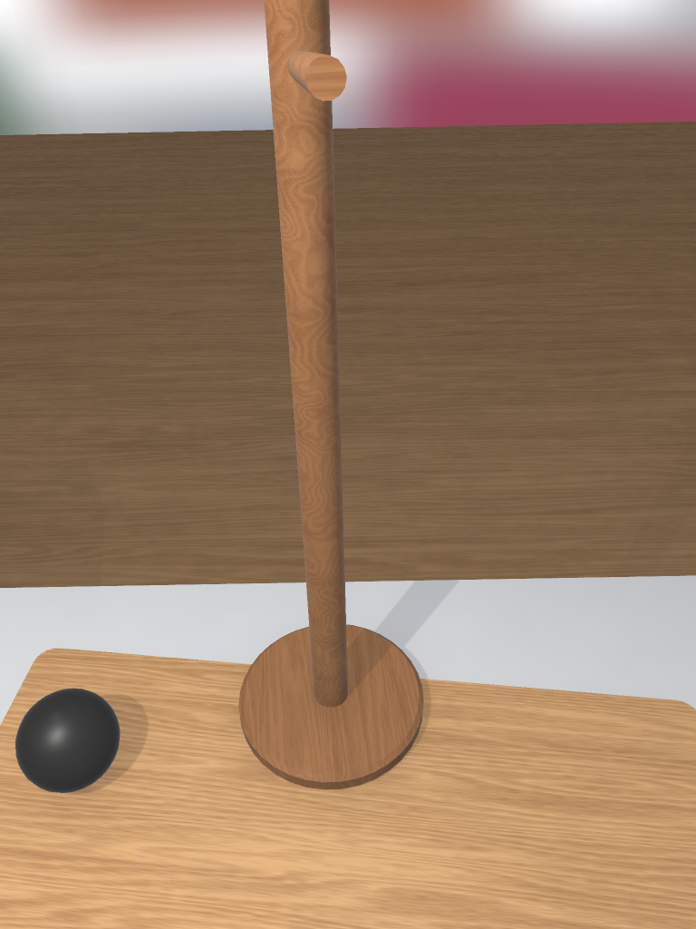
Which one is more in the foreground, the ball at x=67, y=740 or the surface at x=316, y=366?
the surface at x=316, y=366
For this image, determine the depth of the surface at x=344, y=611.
about 433 mm
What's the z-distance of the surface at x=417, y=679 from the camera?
about 492 mm
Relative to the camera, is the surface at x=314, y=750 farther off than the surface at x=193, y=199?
no
